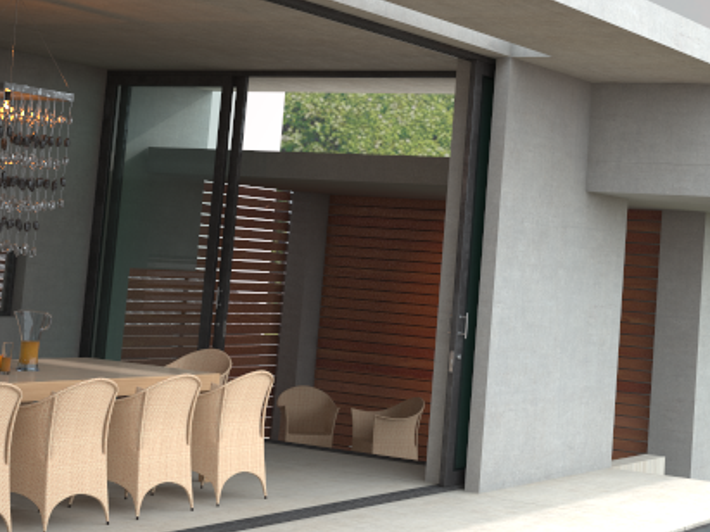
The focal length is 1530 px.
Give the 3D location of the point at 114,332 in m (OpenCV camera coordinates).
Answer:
(-2.19, 0.59, 14.68)

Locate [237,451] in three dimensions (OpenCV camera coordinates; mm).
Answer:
(-747, 1200, 10388)

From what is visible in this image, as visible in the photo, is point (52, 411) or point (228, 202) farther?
point (228, 202)

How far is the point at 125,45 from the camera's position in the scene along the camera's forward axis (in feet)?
42.1

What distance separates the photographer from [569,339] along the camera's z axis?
1260cm

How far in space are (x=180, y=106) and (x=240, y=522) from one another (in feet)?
18.6

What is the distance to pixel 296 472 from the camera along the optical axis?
11.9 meters

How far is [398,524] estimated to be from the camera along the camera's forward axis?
10051 millimetres

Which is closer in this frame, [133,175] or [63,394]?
[63,394]

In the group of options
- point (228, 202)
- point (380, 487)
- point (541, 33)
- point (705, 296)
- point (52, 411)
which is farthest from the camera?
point (705, 296)

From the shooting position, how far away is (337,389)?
17757 millimetres

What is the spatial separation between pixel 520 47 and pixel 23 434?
466 cm

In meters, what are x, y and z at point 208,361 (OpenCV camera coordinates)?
(-1.11, 0.72, 12.19)

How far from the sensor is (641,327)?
1556 centimetres

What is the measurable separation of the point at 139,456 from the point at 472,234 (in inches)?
128

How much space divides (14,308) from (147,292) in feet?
3.79

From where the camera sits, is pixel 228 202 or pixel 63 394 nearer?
pixel 63 394

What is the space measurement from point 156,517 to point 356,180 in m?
4.99

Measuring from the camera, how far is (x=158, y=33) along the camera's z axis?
11.9 metres

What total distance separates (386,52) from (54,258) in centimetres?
427

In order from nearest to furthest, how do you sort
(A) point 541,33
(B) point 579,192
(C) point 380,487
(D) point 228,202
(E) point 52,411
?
(E) point 52,411
(A) point 541,33
(C) point 380,487
(B) point 579,192
(D) point 228,202

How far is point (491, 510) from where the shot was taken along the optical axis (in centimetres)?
1078

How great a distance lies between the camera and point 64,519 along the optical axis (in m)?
9.52
